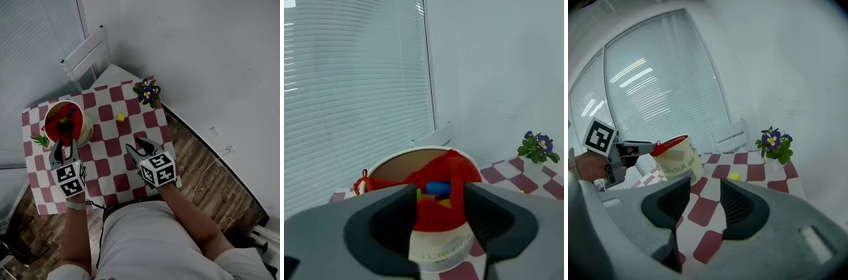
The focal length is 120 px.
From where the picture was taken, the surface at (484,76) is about 686 mm away.
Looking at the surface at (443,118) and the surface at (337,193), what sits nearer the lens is the surface at (337,193).
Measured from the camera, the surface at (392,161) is 251 mm away.
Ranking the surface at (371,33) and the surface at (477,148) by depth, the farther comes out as the surface at (477,148).
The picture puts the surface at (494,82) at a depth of 656 mm.
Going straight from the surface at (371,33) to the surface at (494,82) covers 739 mm.
